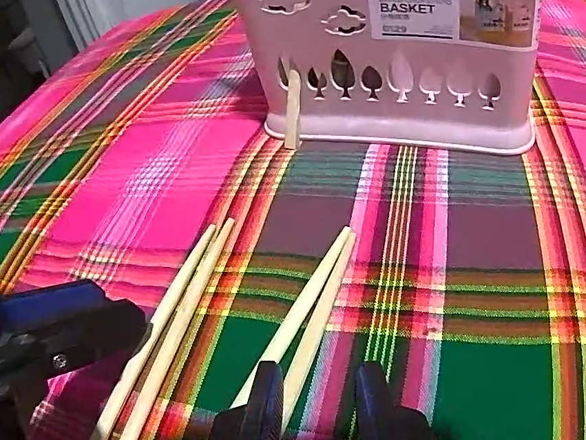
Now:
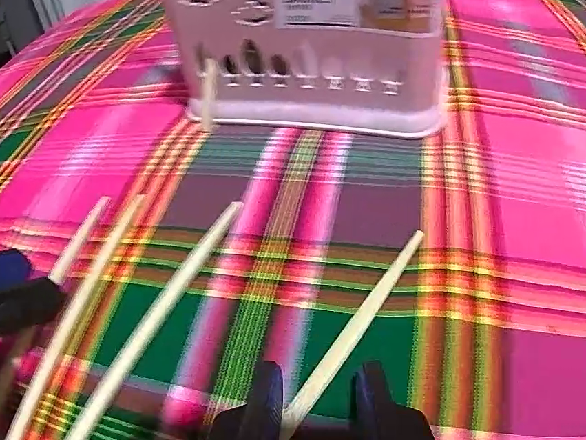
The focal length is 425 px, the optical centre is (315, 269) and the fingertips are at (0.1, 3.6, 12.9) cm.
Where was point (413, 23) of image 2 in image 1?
[514, 36]
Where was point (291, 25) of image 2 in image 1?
[386, 36]
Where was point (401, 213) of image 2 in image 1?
[515, 234]
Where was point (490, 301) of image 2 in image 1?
out of view
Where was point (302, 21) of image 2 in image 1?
[398, 32]
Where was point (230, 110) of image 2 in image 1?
[317, 125]
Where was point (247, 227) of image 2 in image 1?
[358, 253]
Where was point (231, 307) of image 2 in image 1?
[353, 341]
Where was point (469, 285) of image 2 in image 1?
out of view
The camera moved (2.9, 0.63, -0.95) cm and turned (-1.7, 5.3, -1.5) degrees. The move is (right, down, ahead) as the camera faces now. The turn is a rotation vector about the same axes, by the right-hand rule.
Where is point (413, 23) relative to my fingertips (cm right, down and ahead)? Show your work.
In image 1: (514, 36)
Lens distortion: too large to triangulate
Estimated depth ≈ 15.6 cm
Right of the camera ≈ 4.2 cm
Down from the camera ≈ -10.5 cm
Offset = (right, down, depth) - fingertips = (4.2, -10.5, 15.6) - (0.1, 3.6, 12.9) = (4.1, -14.1, 2.7) cm
Is that point where the fingertips would close? no
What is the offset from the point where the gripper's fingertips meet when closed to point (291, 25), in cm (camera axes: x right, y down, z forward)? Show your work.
In image 1: (386, 36)
Lens distortion: too large to triangulate
Estimated depth ≈ 17.1 cm
Right of the camera ≈ -1.1 cm
Down from the camera ≈ -11.2 cm
Offset = (right, down, depth) - fingertips = (-1.1, -11.2, 17.1) - (0.1, 3.6, 12.9) = (-1.2, -14.8, 4.2) cm
Is that point where the fingertips would close? no
